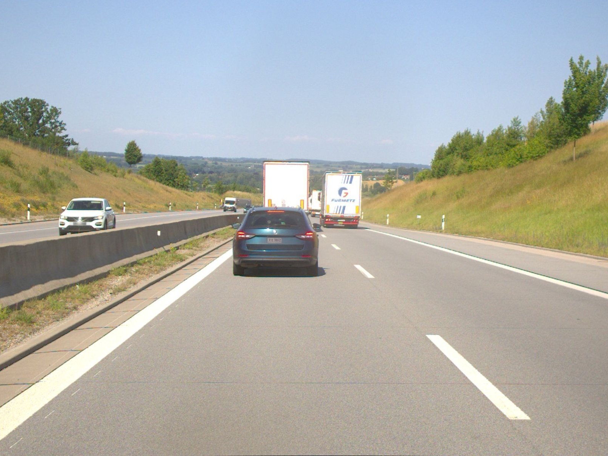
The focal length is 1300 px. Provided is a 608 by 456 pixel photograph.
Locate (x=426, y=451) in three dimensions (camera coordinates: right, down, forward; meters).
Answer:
(0.77, 1.38, 8.11)

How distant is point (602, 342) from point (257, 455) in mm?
7532

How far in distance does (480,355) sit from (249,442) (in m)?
5.32

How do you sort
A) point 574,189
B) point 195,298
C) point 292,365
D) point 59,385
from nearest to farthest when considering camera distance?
point 59,385 < point 292,365 < point 195,298 < point 574,189

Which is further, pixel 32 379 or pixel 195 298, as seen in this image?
pixel 195 298

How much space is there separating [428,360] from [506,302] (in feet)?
26.1

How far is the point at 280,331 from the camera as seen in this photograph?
51.1 ft

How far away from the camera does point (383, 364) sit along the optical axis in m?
12.4

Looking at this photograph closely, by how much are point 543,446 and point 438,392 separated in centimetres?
235

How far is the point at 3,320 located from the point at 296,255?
10.4m

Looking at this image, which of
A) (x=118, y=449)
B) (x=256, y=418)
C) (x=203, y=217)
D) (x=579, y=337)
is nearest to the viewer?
(x=118, y=449)

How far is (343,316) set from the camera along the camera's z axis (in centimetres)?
1762

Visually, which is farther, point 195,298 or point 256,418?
point 195,298

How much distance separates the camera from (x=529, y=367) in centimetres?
1225

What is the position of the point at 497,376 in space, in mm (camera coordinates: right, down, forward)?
(1717, 1308, 11516)

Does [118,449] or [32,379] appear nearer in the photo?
[118,449]

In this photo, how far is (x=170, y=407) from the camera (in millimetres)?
9735

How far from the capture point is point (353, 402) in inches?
395

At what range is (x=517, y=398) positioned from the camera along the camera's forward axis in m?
10.3

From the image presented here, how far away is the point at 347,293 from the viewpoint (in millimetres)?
22140

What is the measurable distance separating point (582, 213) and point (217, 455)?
172 feet

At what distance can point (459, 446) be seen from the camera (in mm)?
8215

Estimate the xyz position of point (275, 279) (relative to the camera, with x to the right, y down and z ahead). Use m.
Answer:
(-0.57, 1.01, 25.75)
